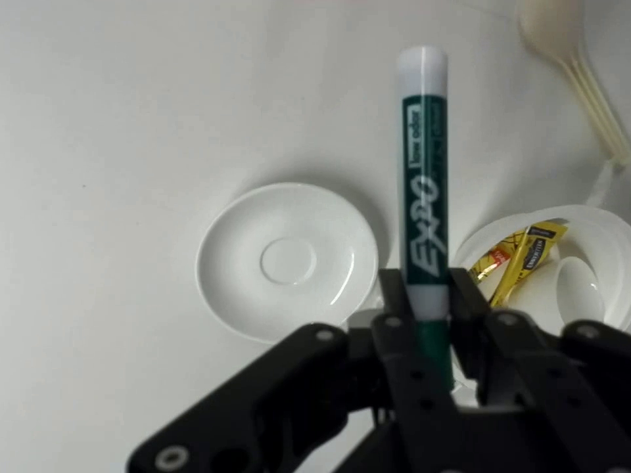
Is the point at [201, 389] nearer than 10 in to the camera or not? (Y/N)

N

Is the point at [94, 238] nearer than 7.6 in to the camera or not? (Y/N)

N

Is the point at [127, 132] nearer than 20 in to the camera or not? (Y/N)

Y

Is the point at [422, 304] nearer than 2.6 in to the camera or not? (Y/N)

N

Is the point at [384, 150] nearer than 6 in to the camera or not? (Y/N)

N

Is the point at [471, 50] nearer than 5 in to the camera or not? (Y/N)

N

